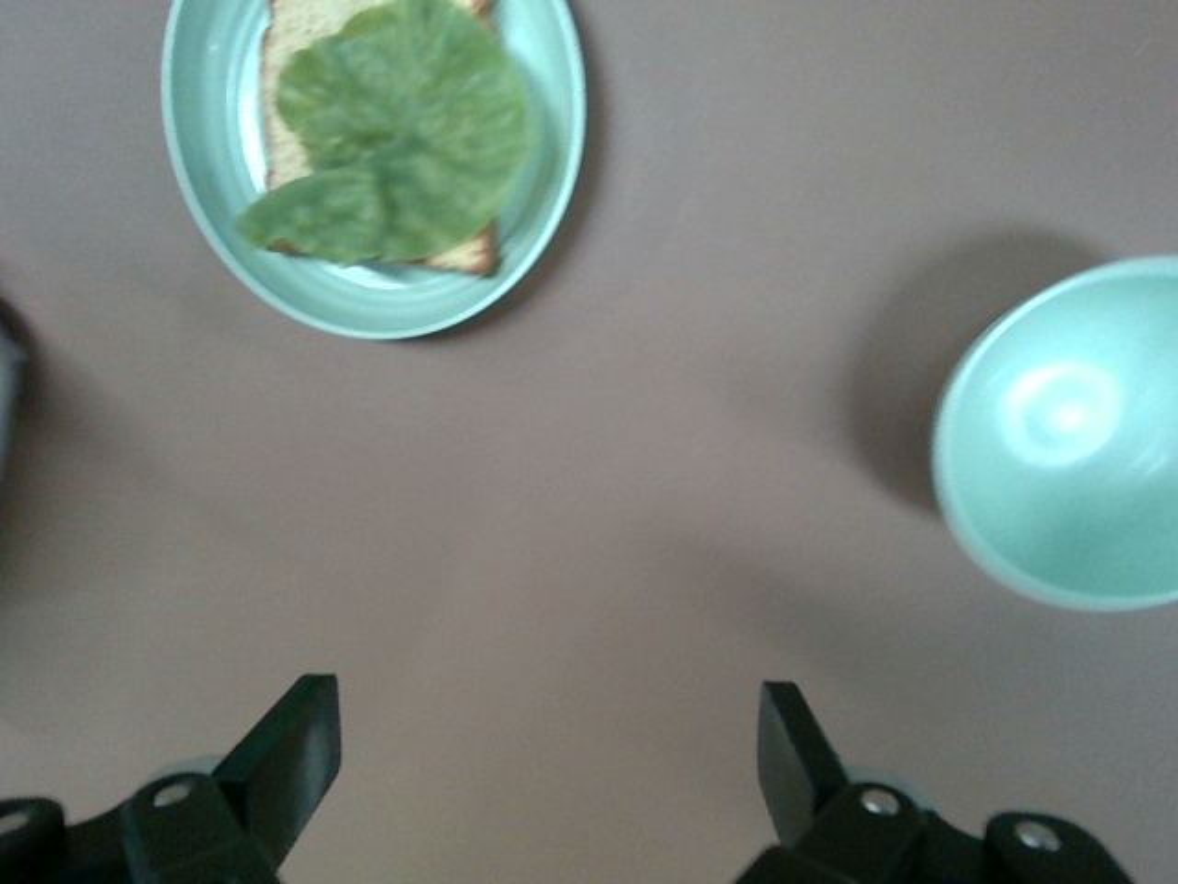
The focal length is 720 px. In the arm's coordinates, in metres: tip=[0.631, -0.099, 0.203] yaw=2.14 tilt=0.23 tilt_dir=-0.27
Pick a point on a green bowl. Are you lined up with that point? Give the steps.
Green bowl: pixel (1077, 433)
Spot straight below the gripper: (642, 478)
Offset right in the image: about 0.193 m
Offset up in the image: about 0.030 m
Image right, in the arm's axes = (cos(yaw), sin(yaw)) = (cos(2.14), sin(2.14)) = (-0.539, 0.842)
Image up, in the arm's axes = (-sin(yaw), cos(yaw)) = (-0.842, -0.539)
Move = offset right * image right + offset up * image up = 0.193 * (-0.539, 0.842) + 0.030 * (-0.842, -0.539) = (-0.129, 0.146) m
New position = tip + move = (0.631, -0.099) + (-0.129, 0.146) = (0.502, 0.047) m
Distance to move = sqrt((-0.129)^2 + 0.146^2) = 0.195 m
Lined up (within 0.02 m)? 0.195 >= 0.02, so no
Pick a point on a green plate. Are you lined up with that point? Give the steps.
Green plate: pixel (554, 185)
Spot straight below the gripper: (642, 478)
Offset right in the image: about -0.037 m
Offset up in the image: about 0.139 m
Image right, in the arm's axes = (cos(yaw), sin(yaw)) = (cos(2.14), sin(2.14)) = (-0.539, 0.842)
Image up, in the arm's axes = (-sin(yaw), cos(yaw)) = (-0.842, -0.539)
Move = offset right * image right + offset up * image up = -0.037 * (-0.539, 0.842) + 0.139 * (-0.842, -0.539) = (-0.097, -0.106) m
New position = tip + move = (0.631, -0.099) + (-0.097, -0.106) = (0.534, -0.205) m
Distance to move = sqrt((-0.097)^2 + (-0.106)^2) = 0.144 m
Lined up (within 0.02 m)? 0.144 >= 0.02, so no
